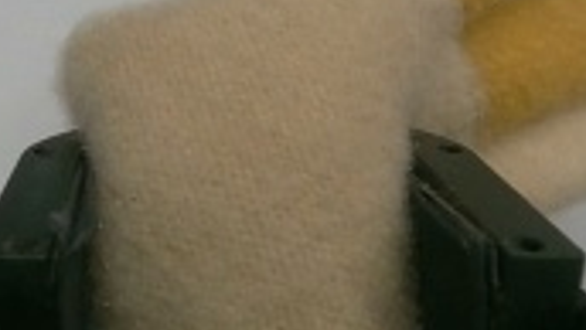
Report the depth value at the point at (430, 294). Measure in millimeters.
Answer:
86 mm
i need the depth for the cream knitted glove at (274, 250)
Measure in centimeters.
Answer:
8.3 cm
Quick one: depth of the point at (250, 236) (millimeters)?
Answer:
82 mm
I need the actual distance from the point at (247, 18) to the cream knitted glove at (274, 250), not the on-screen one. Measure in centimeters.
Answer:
3.1 cm
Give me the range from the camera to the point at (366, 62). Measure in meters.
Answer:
0.096 m
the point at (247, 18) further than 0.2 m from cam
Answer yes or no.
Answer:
no
